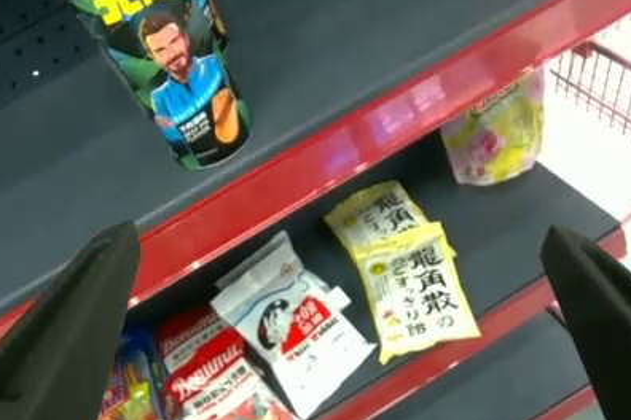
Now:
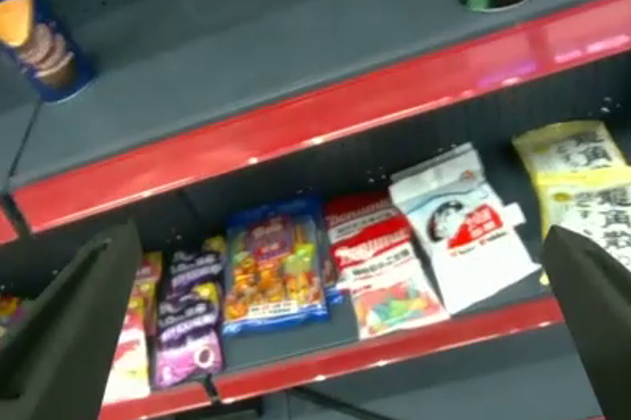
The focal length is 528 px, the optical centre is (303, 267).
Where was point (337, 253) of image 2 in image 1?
[174, 387]
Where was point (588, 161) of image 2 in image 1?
[395, 225]
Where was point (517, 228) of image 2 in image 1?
[344, 312]
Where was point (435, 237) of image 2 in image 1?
[269, 344]
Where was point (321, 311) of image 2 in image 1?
out of view
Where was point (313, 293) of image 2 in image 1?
out of view
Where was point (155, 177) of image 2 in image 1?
out of view
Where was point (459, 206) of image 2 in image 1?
[284, 304]
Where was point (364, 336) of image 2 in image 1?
out of view
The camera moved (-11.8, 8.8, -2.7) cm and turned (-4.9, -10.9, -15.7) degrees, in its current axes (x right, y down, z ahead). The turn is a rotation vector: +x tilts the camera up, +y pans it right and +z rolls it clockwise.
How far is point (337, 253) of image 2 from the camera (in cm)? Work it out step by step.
Match in image 1: (174, 387)
Lens distortion: small
Corrected for the turn = (174, 387) rotated by (4.9, 10.9, 15.7) degrees = (257, 314)
Disparity in x = 257 - 337 = -80 px
Pixels from centre = 257 - 303 = -46 px
Depth = (focal length × move right - pixels from centre × move ahead) / disparity = (528 × (-11.8) - (-46) × (-2.7)) / (-80) = (-6230.4 - 124.2) / (-80) = -6354.6 / (-80) = 79.4 cm
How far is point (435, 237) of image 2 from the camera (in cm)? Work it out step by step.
Match in image 1: (269, 344)
Lens distortion: small
Corrected for the turn = (269, 344) rotated by (4.9, 10.9, 15.7) degrees = (355, 301)
Disparity in x = 355 - 435 = -80 px
Pixels from centre = 355 - 303 = 52 px
Depth = (focal length × move right - pixels from centre × move ahead) / disparity = (528 × (-11.8) - 52 × (-2.7)) / (-80) = (-6230.4 - (-140.4)) / (-80) = -6090 / (-80) = 76.1 cm
